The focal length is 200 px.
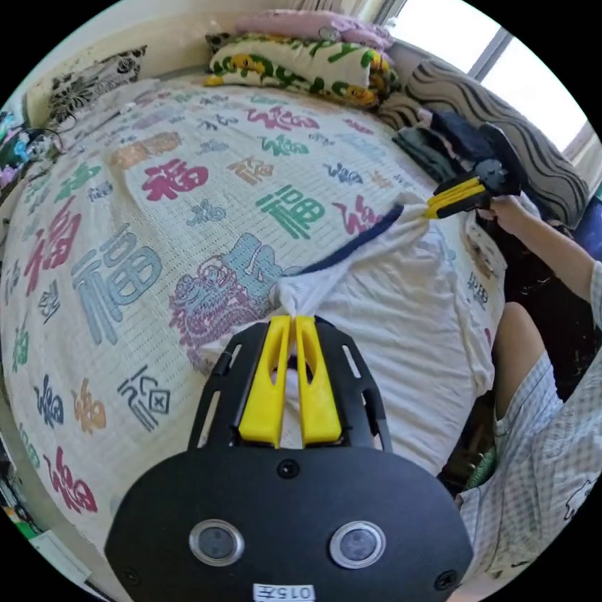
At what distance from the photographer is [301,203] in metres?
0.279

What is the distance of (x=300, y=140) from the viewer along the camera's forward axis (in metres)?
0.354

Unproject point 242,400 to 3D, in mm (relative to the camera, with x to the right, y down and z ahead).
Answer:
(-22, 37, 67)

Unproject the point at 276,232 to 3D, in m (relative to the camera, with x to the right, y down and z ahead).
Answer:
(-0.031, -0.090, 0.251)

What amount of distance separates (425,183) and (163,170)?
24.59 inches

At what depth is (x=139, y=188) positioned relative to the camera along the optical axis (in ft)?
0.735

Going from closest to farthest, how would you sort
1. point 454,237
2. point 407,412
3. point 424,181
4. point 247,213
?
point 407,412
point 247,213
point 454,237
point 424,181

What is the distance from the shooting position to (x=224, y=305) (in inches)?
7.99

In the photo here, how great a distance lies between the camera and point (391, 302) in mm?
257

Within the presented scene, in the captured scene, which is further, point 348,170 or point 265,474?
point 348,170

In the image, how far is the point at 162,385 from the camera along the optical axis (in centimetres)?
15.8

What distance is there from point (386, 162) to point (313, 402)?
1.875 ft

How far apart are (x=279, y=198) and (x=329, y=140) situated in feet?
0.910

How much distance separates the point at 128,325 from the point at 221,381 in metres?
0.183

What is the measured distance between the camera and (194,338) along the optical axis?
18.4 cm

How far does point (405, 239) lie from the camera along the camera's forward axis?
0.295 metres

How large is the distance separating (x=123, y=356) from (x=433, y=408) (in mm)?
396

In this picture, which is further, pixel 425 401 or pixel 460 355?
pixel 460 355

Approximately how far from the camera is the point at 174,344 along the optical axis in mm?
176

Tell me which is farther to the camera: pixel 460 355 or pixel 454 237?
pixel 454 237

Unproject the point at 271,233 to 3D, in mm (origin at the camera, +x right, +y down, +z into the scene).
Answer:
(-38, -88, 249)

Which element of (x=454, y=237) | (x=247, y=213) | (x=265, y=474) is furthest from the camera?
(x=454, y=237)

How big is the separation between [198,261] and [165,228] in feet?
0.249
